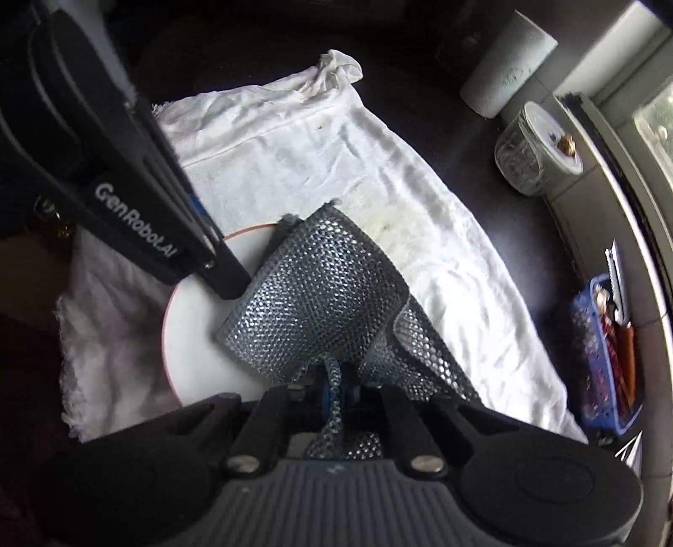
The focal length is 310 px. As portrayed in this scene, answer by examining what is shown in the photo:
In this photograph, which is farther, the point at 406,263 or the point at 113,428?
the point at 406,263

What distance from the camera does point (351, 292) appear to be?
0.140 metres

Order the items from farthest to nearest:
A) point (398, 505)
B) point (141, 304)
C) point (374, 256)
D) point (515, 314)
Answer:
1. point (515, 314)
2. point (141, 304)
3. point (374, 256)
4. point (398, 505)

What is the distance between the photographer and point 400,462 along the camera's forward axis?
2.25 inches

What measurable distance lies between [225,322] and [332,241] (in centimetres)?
6.1

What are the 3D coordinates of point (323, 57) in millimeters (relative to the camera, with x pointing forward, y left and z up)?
(293, 15, 283)

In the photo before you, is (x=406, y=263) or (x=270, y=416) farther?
(x=406, y=263)

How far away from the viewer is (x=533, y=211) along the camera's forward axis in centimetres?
32.5

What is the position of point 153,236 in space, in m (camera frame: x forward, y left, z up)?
(0.071, 0.047, 0.016)

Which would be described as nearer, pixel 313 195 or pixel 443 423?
pixel 443 423

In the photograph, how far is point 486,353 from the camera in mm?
232

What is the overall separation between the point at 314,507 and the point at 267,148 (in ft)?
0.845

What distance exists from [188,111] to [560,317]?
1.376 feet

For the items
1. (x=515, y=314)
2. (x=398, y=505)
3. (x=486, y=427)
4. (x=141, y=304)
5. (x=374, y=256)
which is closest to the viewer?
(x=398, y=505)

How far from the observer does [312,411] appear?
93mm

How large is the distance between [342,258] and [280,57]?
31.9 cm

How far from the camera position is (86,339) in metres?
0.158

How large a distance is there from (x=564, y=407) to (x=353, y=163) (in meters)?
0.297

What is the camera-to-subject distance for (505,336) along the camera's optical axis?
0.243 metres

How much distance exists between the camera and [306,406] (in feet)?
0.313

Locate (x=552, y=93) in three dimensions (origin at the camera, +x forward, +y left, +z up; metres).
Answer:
(0.291, -0.303, 0.286)

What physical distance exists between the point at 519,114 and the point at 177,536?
0.414 m

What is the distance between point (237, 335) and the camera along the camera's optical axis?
0.440 feet
